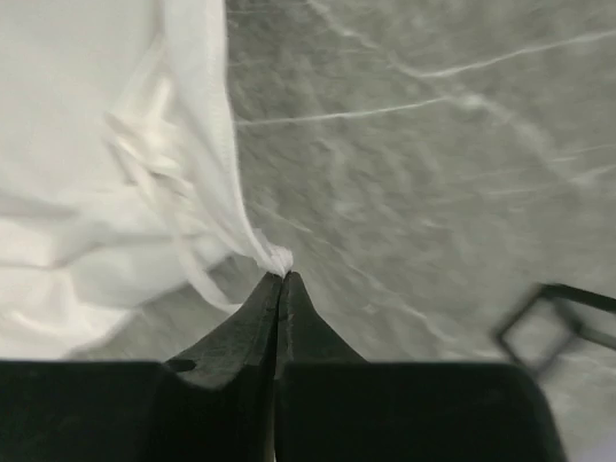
Is the point at (361, 29) nearer the camera than the point at (119, 391), or is it the reverse? -> The point at (119, 391)
Tell me the distance from the viewpoint to the point at (543, 173). -> 0.394 m
Looking at this photo, would you say the point at (180, 237) is nearer to the camera than the point at (426, 323)? -> Yep
What's the depth to the point at (137, 0)? -> 0.258 m
the depth at the point at (84, 54)? -> 0.260 m
So how far is the point at (543, 173) from the point at (119, 391)? -> 0.427 m
